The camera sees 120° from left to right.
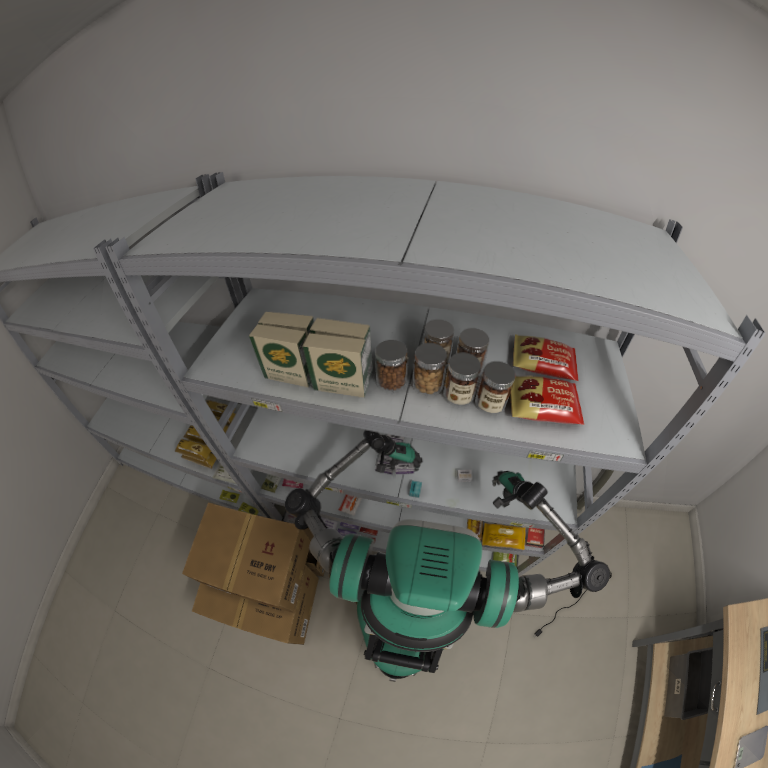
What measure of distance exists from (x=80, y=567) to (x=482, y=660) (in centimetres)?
278.1

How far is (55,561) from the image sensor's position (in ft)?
5.47

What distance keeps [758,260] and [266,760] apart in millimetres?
3163

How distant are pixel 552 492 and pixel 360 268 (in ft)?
3.84

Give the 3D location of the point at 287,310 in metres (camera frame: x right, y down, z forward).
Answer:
(-0.349, -0.266, 1.273)

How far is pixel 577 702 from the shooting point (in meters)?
1.29

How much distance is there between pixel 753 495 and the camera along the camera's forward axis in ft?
4.36

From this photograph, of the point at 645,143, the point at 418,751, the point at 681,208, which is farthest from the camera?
the point at 418,751

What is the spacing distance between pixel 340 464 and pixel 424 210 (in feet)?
2.64

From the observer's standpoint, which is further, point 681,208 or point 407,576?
point 681,208

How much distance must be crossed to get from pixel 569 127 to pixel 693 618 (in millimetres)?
2857

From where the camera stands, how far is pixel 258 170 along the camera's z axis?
105.0 centimetres

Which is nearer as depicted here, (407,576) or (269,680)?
(407,576)

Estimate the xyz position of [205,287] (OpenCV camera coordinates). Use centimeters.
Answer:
(-67.1, -36.3, 122.9)

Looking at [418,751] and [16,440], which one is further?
[16,440]

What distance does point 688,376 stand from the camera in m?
1.20

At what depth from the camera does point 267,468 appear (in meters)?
1.41

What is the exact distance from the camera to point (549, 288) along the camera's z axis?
55.2 cm

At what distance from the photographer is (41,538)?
157.3cm

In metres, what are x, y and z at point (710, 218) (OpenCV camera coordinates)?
(1.034, -0.524, 0.741)

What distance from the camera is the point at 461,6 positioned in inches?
21.80

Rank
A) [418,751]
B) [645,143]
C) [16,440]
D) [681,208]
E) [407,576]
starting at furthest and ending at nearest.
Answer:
1. [16,440]
2. [418,751]
3. [681,208]
4. [645,143]
5. [407,576]

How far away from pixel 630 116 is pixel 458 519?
1713 mm
